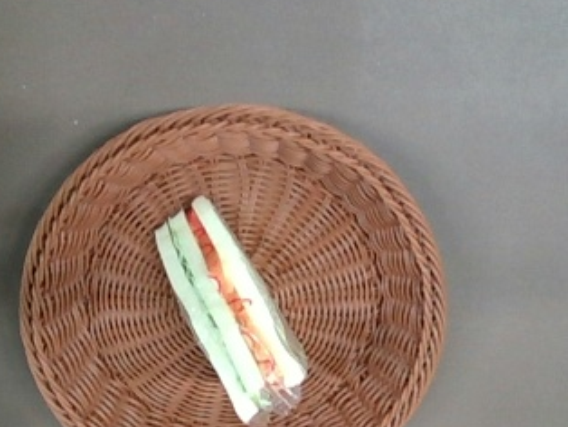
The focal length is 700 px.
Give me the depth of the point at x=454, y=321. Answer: The estimated depth of the point at x=454, y=321 from the camera is 0.548 m.
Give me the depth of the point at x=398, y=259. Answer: The estimated depth of the point at x=398, y=259 from the camera is 0.496 m.
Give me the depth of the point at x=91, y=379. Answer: The estimated depth of the point at x=91, y=379 from the camera is 0.509 m.
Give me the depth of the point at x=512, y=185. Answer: The estimated depth of the point at x=512, y=185 from the camera is 0.529 m.
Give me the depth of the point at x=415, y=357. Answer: The estimated depth of the point at x=415, y=357 from the camera is 0.496 m.
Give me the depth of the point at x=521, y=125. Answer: The estimated depth of the point at x=521, y=125 from the camera is 0.520 m.
